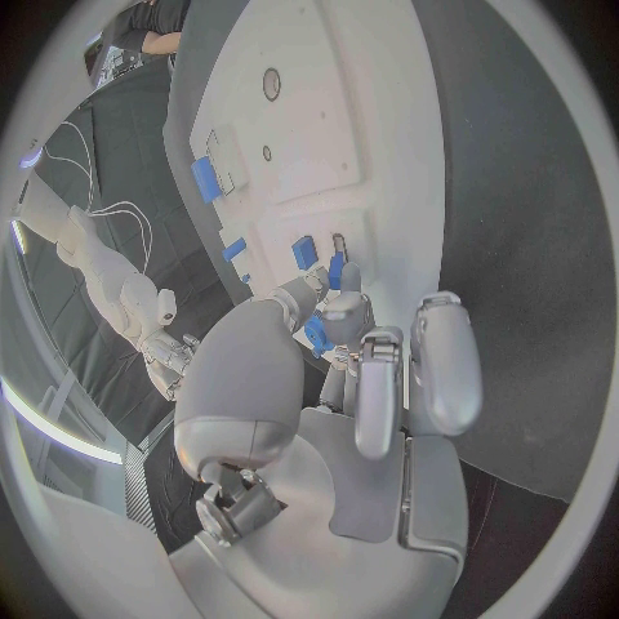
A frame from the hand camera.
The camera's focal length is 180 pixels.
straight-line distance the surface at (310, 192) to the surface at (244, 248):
6.5 inches
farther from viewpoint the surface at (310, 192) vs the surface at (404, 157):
the surface at (310, 192)
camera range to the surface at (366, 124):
3.0 inches
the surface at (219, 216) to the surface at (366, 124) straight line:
12.6 inches
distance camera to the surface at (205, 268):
40.0 inches
